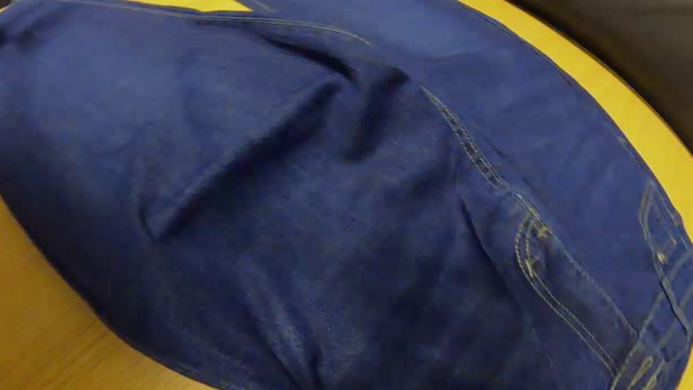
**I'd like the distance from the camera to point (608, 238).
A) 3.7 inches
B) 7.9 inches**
B)

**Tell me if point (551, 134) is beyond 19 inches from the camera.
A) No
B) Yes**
A)

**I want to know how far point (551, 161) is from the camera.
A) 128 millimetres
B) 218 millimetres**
B)

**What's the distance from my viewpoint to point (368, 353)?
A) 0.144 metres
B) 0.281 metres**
A)

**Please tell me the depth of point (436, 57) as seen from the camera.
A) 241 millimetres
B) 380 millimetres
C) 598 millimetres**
A)

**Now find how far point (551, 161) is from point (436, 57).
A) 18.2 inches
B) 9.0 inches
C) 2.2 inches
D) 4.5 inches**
D)

